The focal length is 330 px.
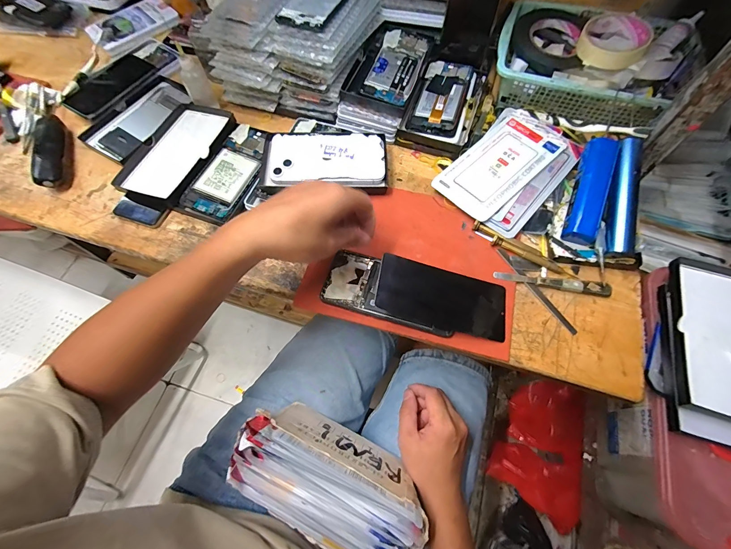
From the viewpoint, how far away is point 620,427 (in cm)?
43.2

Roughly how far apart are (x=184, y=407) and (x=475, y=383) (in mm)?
904

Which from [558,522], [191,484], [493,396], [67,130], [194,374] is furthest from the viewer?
[194,374]

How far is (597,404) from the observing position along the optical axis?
0.501 metres

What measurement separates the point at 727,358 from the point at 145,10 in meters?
1.051

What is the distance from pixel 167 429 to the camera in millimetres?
959

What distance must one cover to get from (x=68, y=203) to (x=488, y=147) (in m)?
0.605

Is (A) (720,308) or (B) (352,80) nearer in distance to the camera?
(A) (720,308)

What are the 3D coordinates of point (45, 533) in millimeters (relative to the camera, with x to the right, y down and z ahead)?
(-205, 166, 211)

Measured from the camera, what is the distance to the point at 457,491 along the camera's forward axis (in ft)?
1.259

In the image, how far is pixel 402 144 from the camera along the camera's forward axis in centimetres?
50.0

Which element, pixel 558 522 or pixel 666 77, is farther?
pixel 558 522

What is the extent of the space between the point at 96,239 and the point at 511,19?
68.0 centimetres

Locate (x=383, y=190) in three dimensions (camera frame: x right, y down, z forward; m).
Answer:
(0.024, -0.116, 0.454)

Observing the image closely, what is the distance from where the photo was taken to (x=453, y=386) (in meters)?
0.465

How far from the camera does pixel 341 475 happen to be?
13.32 inches

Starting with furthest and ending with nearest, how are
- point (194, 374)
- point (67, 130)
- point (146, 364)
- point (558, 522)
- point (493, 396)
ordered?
point (194, 374), point (493, 396), point (558, 522), point (67, 130), point (146, 364)

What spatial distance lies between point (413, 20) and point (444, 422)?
0.588 meters

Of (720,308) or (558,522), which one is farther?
(558,522)

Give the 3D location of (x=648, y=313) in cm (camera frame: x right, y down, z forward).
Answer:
(36.0, 5.0, 41.8)

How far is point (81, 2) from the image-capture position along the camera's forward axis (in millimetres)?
645

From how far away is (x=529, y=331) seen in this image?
0.380 meters
